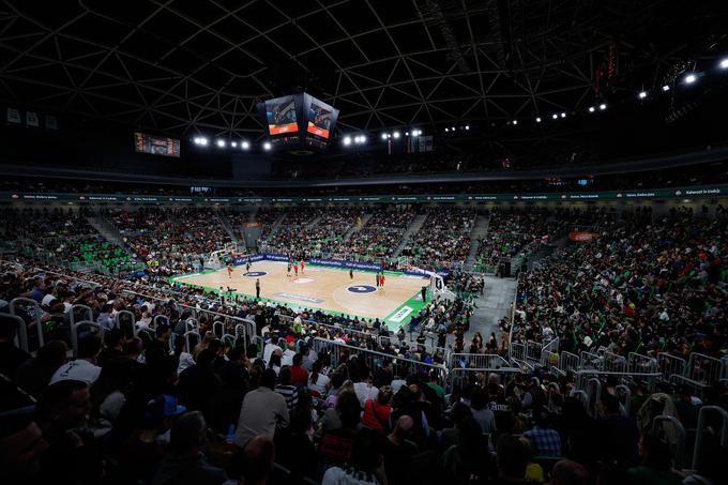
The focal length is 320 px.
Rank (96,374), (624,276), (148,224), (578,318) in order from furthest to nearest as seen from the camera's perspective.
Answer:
(148,224) > (624,276) > (578,318) > (96,374)

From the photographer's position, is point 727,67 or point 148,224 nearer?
point 727,67

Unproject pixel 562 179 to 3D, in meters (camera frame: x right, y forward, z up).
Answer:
(22.33, 35.44, 7.10)

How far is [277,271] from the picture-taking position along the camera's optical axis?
34688 mm

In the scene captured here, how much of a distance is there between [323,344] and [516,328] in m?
9.94

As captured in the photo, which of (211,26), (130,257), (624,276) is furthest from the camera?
(130,257)

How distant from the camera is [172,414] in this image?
3.47 metres

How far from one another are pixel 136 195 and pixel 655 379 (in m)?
51.0

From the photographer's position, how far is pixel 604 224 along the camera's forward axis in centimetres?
2981

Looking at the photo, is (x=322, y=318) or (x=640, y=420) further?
(x=322, y=318)

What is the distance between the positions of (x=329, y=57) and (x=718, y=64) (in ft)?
78.8

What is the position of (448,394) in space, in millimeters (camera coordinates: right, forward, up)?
(2175, 8156, -3935)

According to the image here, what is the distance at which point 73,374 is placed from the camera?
3637 millimetres

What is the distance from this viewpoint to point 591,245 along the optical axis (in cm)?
2609

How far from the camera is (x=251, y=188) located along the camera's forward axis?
5656cm

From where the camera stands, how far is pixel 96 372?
3842 mm

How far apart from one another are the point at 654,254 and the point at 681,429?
73.1 ft

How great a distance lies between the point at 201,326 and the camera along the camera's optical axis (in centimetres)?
953

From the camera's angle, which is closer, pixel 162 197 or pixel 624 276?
pixel 624 276

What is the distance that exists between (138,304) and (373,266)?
2499 centimetres

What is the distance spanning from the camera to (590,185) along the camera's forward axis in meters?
33.0

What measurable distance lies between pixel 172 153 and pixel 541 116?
46028mm

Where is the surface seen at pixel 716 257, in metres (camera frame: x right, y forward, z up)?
(17.78, 15.88, -0.76)
